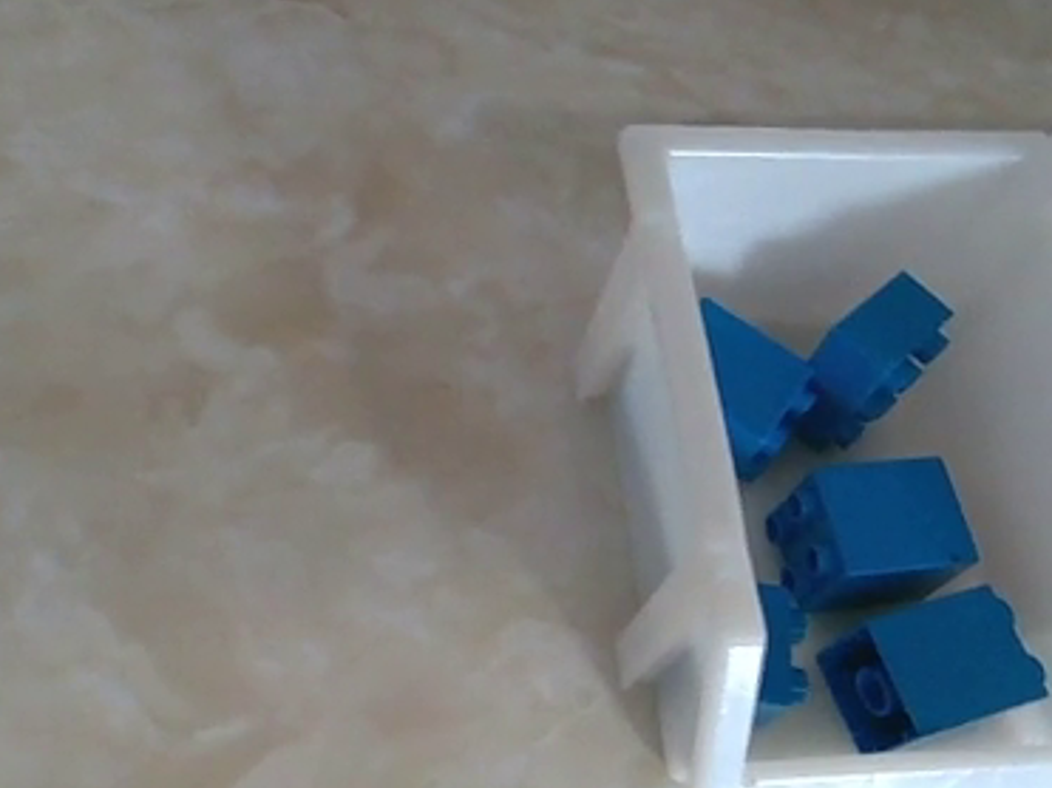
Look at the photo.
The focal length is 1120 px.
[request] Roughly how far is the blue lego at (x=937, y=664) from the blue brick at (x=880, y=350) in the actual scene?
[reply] 3.4 inches
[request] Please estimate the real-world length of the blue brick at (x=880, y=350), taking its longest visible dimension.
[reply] 2.1 inches
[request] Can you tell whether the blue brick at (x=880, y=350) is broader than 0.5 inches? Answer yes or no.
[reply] yes
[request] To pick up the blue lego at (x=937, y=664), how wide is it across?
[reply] 1.2 inches
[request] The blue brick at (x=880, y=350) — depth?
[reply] 11.9 inches
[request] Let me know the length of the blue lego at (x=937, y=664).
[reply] 1.9 inches
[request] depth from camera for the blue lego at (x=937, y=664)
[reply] 11.0 inches
